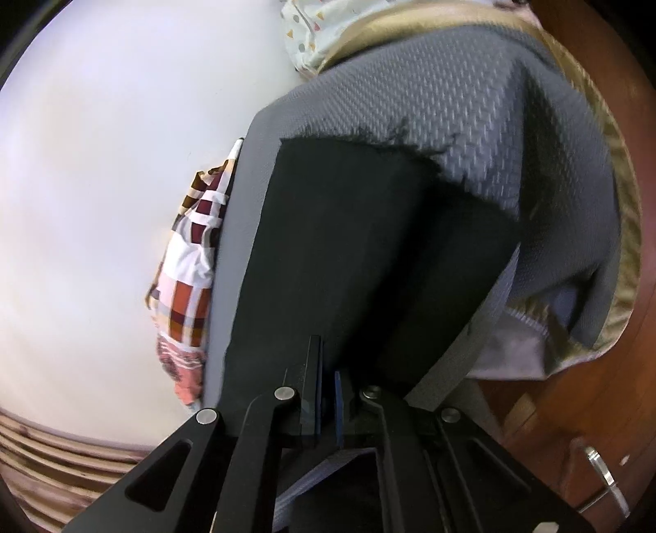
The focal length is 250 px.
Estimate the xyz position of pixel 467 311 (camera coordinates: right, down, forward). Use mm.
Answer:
(52, 12, 83)

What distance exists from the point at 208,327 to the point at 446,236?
2.117 feet

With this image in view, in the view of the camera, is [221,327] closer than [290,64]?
Yes

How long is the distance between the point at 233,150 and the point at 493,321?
24.57 inches

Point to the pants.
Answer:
(340, 255)

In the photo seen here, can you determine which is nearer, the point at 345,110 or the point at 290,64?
the point at 345,110

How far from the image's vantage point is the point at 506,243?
0.072m

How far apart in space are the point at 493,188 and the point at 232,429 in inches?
4.75

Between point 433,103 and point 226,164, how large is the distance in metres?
0.561

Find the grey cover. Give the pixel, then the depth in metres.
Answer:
(511,134), 0.066 metres

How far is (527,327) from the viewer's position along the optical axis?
40.5cm

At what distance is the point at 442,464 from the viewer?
5.3 centimetres

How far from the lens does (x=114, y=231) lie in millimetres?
540

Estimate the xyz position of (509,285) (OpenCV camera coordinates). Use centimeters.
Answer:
(6.5, 0.2, 7.3)

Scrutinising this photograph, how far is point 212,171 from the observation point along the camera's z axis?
544 millimetres

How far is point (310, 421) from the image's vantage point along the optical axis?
68 mm

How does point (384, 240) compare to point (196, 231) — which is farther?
point (196, 231)

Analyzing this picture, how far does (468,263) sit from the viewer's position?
0.264 feet

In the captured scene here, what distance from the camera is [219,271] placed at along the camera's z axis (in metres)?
0.526
